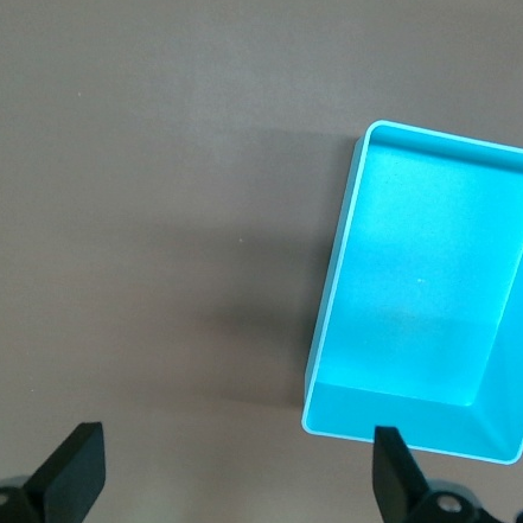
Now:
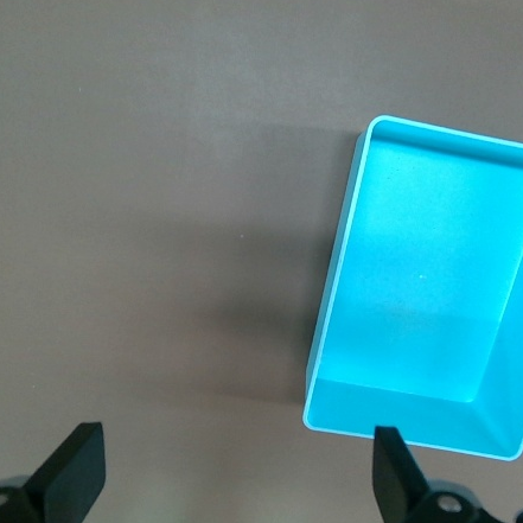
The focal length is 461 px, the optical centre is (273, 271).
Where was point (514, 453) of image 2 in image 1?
[512, 457]
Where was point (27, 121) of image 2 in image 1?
[27, 126]
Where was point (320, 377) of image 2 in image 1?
[319, 381]
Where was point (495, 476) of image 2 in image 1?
[494, 479]
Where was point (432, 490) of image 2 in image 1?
on the gripper
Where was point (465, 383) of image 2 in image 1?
[464, 387]
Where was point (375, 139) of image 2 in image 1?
[373, 144]
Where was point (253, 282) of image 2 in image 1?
[252, 286]
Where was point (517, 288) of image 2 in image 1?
[515, 292]
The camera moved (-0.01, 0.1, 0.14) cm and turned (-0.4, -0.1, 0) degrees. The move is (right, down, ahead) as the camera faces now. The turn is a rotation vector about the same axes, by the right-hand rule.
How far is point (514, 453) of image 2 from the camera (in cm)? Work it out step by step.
In image 1: (512, 457)
Lens distortion: small
Without the rotation = (512, 457) rotated by (0.4, 0.1, 0) degrees = (512, 453)
Parallax in x = 512 - 514 = -2 px, too small to triangulate
Estimated depth: about 48.0 cm
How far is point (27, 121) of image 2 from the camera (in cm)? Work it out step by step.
In image 1: (27, 126)
Lens distortion: small
Without the rotation = (27, 126) rotated by (0.4, 0.1, 0) degrees = (27, 123)
Parallax in y = 123 - 121 = 2 px, too small to triangulate
Estimated depth: about 50.0 cm
